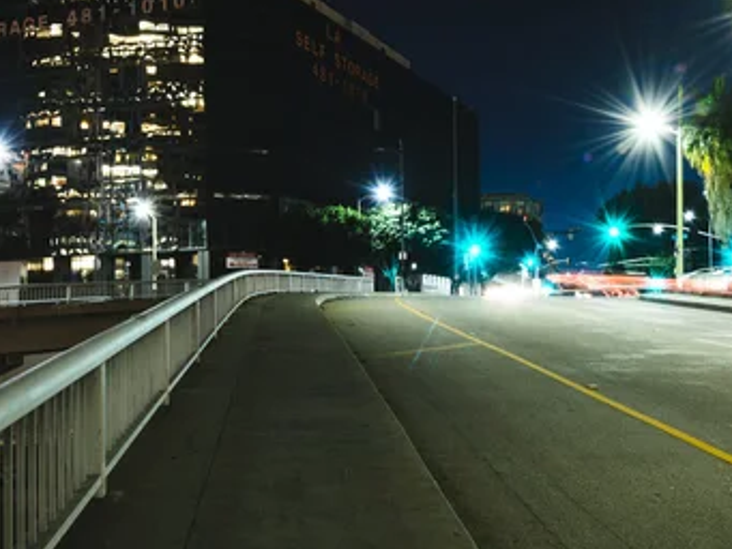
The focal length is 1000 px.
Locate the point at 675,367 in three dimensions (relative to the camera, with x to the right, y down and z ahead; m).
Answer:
(4.78, 1.45, 15.32)

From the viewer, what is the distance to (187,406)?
1116 cm

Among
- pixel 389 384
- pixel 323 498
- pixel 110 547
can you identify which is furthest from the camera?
pixel 389 384

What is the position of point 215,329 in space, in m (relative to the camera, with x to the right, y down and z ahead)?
(-2.94, 1.07, 19.83)

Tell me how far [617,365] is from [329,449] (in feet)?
26.9

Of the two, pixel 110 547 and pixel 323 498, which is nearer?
pixel 110 547

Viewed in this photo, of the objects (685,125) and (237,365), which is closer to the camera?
(237,365)

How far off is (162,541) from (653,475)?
419 centimetres

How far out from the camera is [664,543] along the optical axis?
20.9 feet

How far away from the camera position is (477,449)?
31.2ft

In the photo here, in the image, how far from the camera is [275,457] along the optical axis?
8.37m

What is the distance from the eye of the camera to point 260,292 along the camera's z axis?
126ft

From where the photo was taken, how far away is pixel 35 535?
5308 millimetres

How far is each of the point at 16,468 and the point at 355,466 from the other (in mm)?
3318

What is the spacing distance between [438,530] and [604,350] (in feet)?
40.9

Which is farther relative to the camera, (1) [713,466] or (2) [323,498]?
(1) [713,466]

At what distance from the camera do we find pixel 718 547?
6253 millimetres

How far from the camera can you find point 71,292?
43993 mm

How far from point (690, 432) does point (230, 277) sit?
14.9 m

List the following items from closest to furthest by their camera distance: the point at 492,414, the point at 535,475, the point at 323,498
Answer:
the point at 323,498 → the point at 535,475 → the point at 492,414

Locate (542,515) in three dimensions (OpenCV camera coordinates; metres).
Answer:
(1.26, 1.72, 7.15)

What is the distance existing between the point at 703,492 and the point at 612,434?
7.74ft

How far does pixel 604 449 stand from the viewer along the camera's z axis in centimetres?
927
